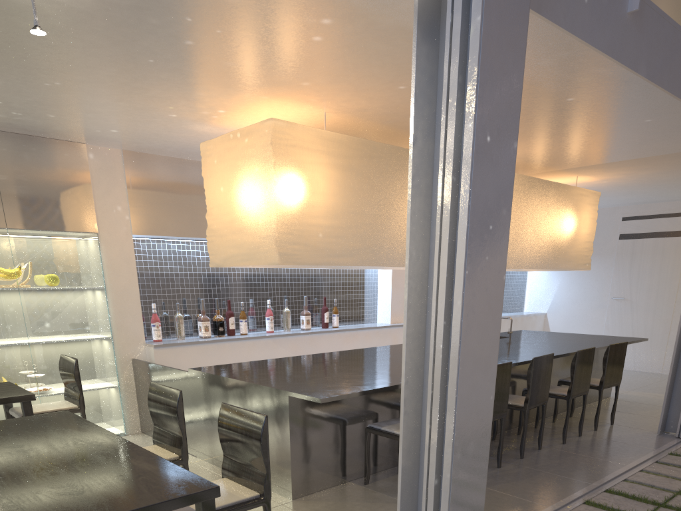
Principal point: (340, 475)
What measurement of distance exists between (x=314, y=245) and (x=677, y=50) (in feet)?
3.95

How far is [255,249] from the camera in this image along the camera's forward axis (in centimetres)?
187

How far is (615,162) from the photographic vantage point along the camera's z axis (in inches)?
103

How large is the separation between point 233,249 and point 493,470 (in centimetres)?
127

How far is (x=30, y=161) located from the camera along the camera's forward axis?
2111 mm

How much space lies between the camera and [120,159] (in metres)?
2.33

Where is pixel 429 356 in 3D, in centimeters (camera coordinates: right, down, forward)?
(21, -28, 129)

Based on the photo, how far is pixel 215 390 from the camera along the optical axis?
206 cm

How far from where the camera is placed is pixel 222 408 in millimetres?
1360

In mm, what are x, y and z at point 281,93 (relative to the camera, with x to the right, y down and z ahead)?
(-176, -1143, 1637)

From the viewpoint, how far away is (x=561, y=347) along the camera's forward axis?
9.17ft

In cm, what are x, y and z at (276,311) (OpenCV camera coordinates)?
(-37, -96, 320)

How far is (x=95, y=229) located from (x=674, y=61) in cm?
216

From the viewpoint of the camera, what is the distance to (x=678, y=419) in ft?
8.50

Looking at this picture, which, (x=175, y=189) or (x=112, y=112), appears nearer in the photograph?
(x=112, y=112)

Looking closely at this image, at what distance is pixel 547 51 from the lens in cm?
134

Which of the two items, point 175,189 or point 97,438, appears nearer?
point 97,438

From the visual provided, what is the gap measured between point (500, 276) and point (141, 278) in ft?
6.64

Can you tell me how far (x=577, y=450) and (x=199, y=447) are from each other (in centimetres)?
162

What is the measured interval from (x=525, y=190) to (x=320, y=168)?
1.28 m

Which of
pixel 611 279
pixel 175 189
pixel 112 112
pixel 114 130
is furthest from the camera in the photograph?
pixel 611 279

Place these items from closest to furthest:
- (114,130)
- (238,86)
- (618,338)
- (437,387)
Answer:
(437,387), (238,86), (114,130), (618,338)

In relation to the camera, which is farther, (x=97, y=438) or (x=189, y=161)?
(x=189, y=161)
